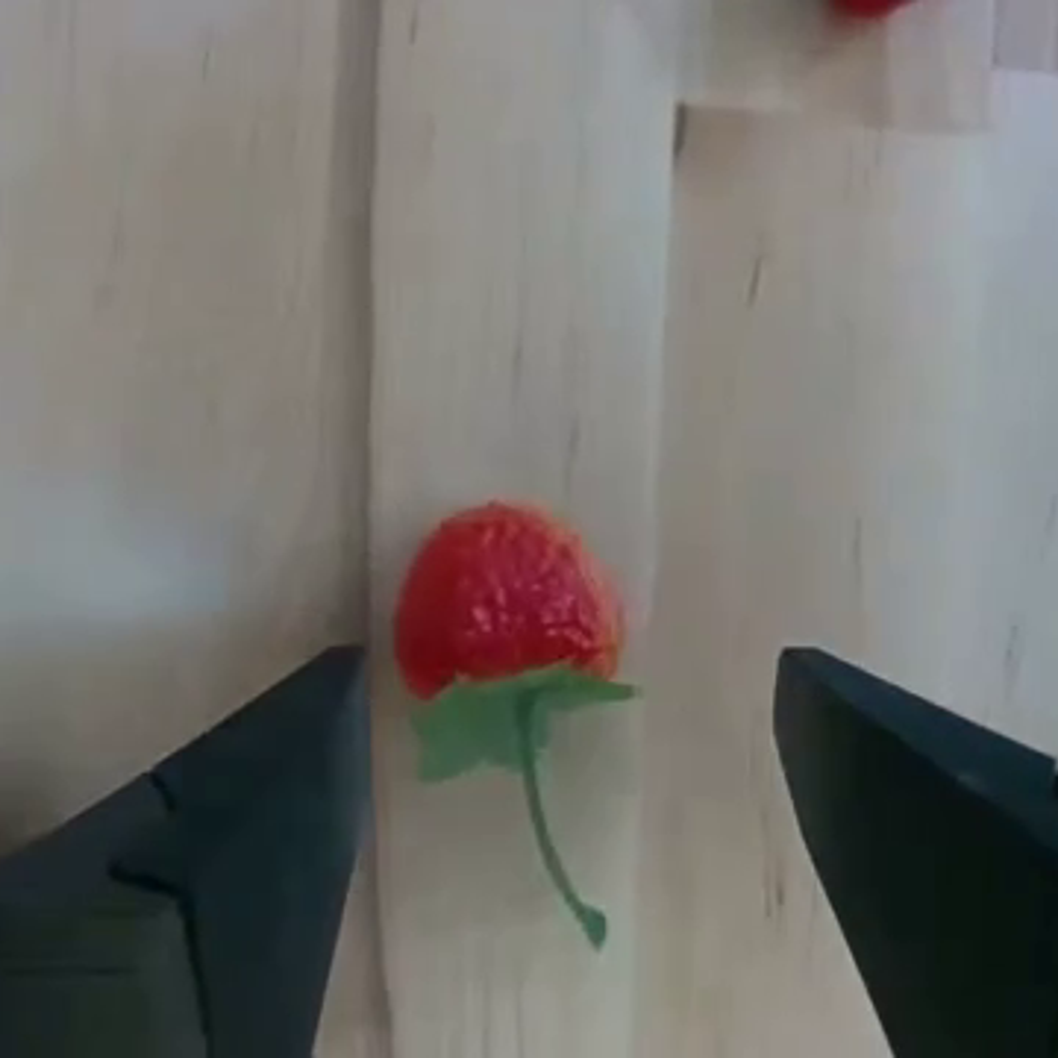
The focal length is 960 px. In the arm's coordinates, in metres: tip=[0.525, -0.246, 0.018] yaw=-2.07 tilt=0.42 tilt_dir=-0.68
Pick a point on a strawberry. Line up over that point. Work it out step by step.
Strawberry: at (509, 601)
Where the gripper would land: (594, 681)
Offset right in the picture ≈ -0.011 m
Offset up in the picture ≈ 0.009 m
Picture right, in the arm's axes = (cos(yaw), sin(yaw)) = (cos(-2.07), sin(-2.07)) = (-0.479, -0.878)
Picture up, in the arm's axes = (-sin(yaw), cos(yaw)) = (0.878, -0.479)
Move = offset right × picture right + offset up × picture up = -0.011 × (-0.479, -0.878) + 0.009 × (0.878, -0.479) = (0.013, 0.005) m
New position = tip + move = (0.525, -0.246) + (0.013, 0.005) = (0.538, -0.241) m
Length of the move = √(0.013² + 0.005²) = 0.014 m
Lined up before moving (within 0.02 m)? 0.014 < 0.02, so yes
